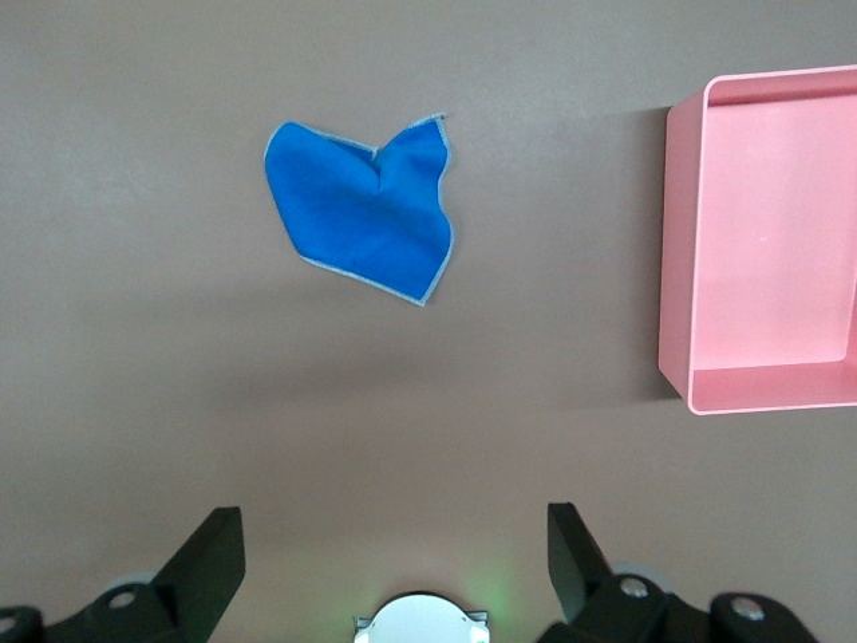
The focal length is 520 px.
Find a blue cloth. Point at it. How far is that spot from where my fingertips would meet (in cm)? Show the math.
Where the fingertips would meet: pixel (397, 512), depth ≈ 16.4 cm
Blue cloth: pixel (362, 210), depth ≈ 55.9 cm
Forward = object depth - fingertip depth = 55.9 - 16.4 = 39.5 cm
Right of the fingertips ≈ -6.4 cm
Down from the fingertips ≈ -18.1 cm
Total distance = √(forward² + right² + down²) = √(39.5² + (-6.4)² + (-18.1)²) = 43.9 cm
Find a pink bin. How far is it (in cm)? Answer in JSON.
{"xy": [759, 193], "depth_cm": 56.5}
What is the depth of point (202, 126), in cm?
56.5
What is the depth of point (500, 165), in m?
0.568
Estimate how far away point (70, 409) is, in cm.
65.6
